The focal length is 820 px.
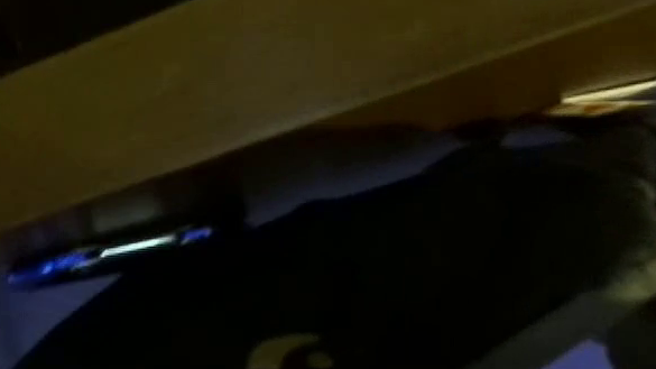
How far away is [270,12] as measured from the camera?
16.3 cm

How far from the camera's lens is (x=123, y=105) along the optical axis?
173mm

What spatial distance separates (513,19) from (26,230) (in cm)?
11.7

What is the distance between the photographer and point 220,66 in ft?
0.546

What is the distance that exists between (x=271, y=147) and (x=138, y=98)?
2.9 cm

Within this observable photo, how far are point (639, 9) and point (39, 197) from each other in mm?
127

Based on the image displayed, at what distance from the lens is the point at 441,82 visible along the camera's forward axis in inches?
6.16

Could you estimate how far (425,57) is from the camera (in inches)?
6.08

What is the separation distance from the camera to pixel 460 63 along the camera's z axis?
0.152m

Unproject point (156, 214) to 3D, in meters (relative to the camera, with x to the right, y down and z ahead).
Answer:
(-0.044, 0.008, 0.210)

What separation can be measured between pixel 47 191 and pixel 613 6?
0.120 m

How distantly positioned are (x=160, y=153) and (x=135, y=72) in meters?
0.018

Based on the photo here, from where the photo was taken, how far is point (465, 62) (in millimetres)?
152

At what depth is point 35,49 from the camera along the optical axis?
0.866 ft

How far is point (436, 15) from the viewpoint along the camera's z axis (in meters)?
0.154

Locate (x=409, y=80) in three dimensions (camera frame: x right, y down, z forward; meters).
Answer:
(0.015, -0.020, 0.155)

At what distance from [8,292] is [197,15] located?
0.552 metres

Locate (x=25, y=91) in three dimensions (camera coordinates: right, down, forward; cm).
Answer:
(-6.5, -2.0, 18.0)
